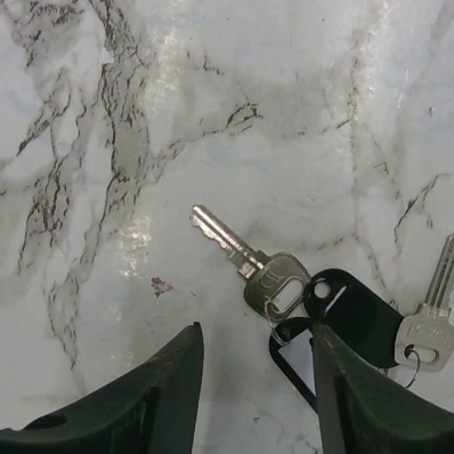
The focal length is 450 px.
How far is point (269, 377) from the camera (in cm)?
17.5
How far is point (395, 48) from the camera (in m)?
0.155
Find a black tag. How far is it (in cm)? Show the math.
Location: (338, 301)
Edges: (311, 280), (394, 345)
Span in the image = sqrt((394 - 311)**2 + (345 - 280)**2) = 105 px
Physical span ~ 4.1 cm
Depth = focal length * physical span / span in the image = 450 * 4.1 / 105 = 17.6 cm
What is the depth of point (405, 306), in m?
0.171
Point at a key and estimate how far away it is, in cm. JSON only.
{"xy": [427, 330], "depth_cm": 17.1}
